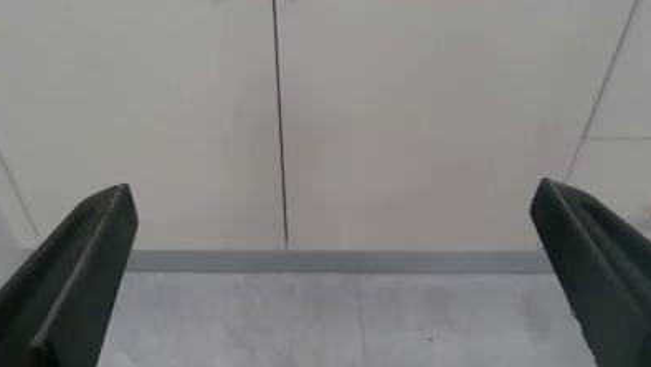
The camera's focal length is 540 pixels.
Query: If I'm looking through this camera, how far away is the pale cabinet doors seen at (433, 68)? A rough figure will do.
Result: about 69 cm
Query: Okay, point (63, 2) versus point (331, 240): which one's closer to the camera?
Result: point (63, 2)
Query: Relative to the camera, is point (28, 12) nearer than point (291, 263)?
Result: yes
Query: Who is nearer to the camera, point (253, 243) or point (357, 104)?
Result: point (357, 104)
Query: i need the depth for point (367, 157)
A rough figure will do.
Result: about 78 cm
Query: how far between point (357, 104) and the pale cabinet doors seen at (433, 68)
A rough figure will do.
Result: about 10 cm
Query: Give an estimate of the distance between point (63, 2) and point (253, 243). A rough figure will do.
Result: about 45 cm
